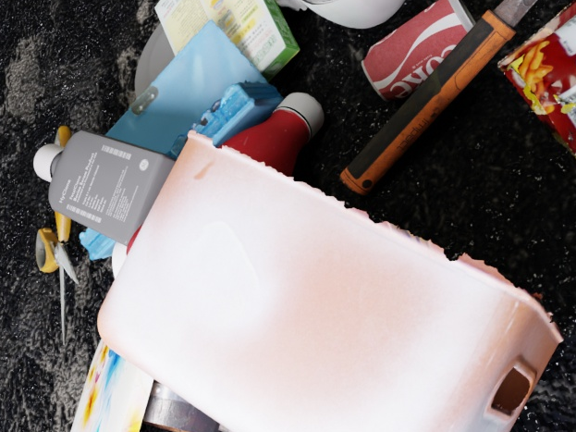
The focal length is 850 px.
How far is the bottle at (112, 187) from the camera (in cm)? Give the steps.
Opposite edges: (39, 148), (153, 204)
Actual span across the view ≈ 11.5 cm
Span in pixels = √((153 − 39)² + (204 − 148)²) = 127 px
Depth = focal length × actual span / span in pixels = 850 × 11.5 / 127 = 77.0 cm
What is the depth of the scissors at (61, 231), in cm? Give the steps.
Opposite edges: (56, 131), (64, 343)
Actual span across the view ≈ 22.0 cm
Span in pixels = √((64 − 56)² + (343 − 131)²) = 212 px
Depth = focal length × actual span / span in pixels = 850 × 22.0 / 212 = 88.2 cm
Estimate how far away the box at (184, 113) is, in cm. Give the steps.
Opposite edges: (253, 64), (79, 238)
Actual span across the view ≈ 23.7 cm
Span in pixels = √((253 − 79)² + (238 − 64)²) = 246 px
Depth = focal length × actual span / span in pixels = 850 × 23.7 / 246 = 81.9 cm
